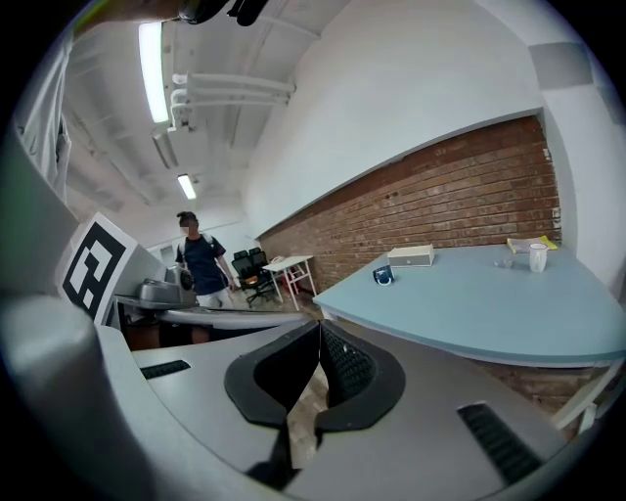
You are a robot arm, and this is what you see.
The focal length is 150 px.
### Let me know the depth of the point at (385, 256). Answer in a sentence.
The depth is 41.6 inches.

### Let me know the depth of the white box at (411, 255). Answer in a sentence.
The depth is 28.5 inches.

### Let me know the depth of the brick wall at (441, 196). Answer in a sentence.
The depth is 29.5 inches.

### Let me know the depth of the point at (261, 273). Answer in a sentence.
The depth is 120.7 inches.

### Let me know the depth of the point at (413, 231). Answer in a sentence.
The depth is 38.2 inches.

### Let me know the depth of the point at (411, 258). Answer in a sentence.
The depth is 28.7 inches.

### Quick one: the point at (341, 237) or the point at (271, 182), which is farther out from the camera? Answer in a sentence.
The point at (271, 182) is more distant.

